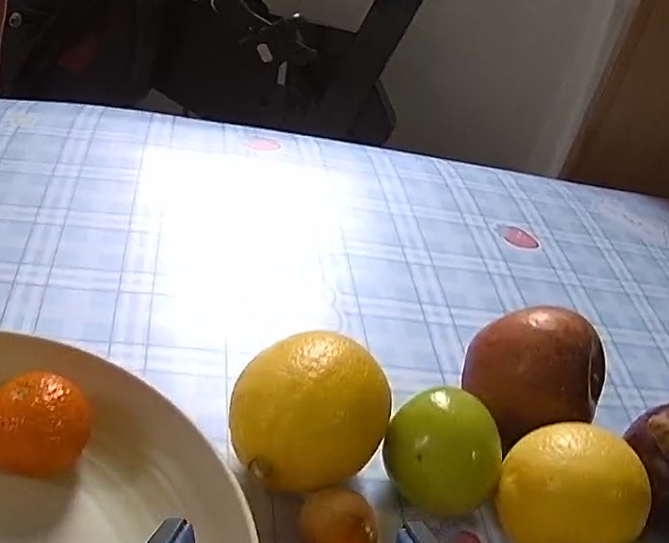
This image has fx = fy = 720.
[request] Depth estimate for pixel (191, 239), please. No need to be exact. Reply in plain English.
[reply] The depth of pixel (191, 239) is 38 centimeters.
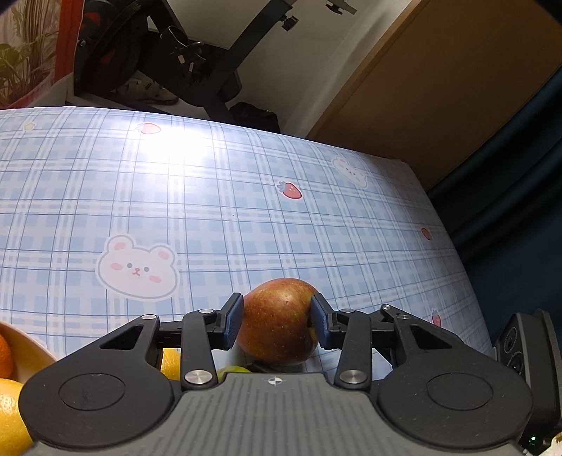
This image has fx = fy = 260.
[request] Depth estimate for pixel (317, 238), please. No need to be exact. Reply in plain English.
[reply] The depth of pixel (317, 238) is 28 centimeters.
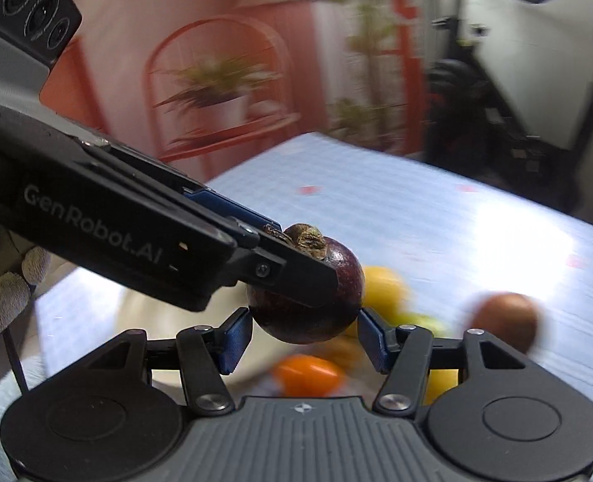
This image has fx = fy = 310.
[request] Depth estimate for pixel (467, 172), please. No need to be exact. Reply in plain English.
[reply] The depth of pixel (467, 172) is 103 centimeters.
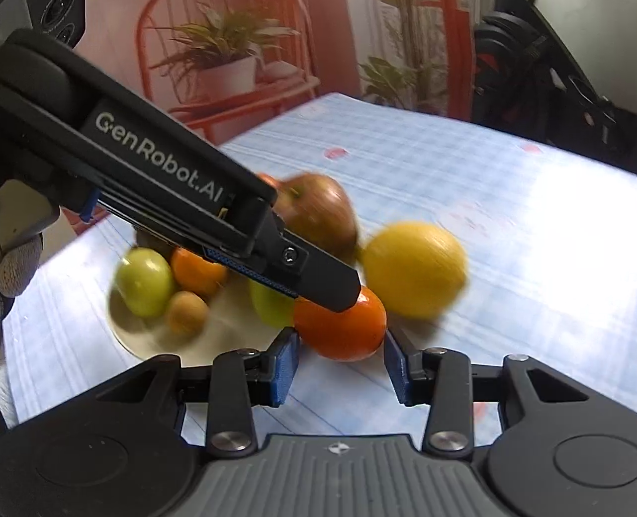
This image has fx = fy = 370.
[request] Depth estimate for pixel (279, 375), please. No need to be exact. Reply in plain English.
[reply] The depth of pixel (279, 375) is 10 centimeters.
